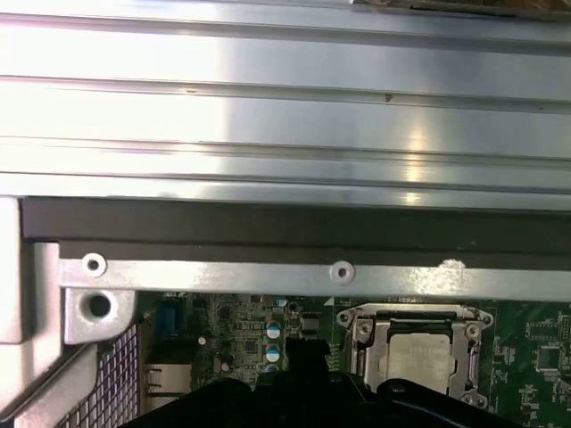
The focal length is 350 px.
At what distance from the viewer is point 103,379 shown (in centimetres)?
15.1

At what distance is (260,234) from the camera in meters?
0.069

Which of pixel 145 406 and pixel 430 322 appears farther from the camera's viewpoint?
pixel 430 322

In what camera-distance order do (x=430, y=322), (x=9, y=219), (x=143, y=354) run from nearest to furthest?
(x=9, y=219) < (x=143, y=354) < (x=430, y=322)

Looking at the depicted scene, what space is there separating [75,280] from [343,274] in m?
0.053

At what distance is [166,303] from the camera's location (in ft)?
0.715

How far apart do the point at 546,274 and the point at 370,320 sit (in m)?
0.160

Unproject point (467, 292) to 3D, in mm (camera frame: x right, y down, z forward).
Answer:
(39, 16, 74)

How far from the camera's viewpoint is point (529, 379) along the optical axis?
236mm

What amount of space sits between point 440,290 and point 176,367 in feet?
0.555

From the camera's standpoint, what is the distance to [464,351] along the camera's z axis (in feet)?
0.740

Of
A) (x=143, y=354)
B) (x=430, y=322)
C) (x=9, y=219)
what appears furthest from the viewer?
(x=430, y=322)

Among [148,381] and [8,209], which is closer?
[8,209]

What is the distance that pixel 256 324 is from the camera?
227 millimetres

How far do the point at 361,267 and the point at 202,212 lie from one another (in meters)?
0.034

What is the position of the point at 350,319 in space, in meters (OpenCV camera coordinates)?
(0.042, 0.065, 0.228)

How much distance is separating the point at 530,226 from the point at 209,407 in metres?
0.093

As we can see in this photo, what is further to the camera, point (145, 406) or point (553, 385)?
point (553, 385)

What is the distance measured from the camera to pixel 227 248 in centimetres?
7.0

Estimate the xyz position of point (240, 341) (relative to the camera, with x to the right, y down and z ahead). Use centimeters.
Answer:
(-2.9, 7.9, 22.7)

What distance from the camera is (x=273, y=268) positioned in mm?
71

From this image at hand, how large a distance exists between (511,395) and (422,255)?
234 mm

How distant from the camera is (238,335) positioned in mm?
227
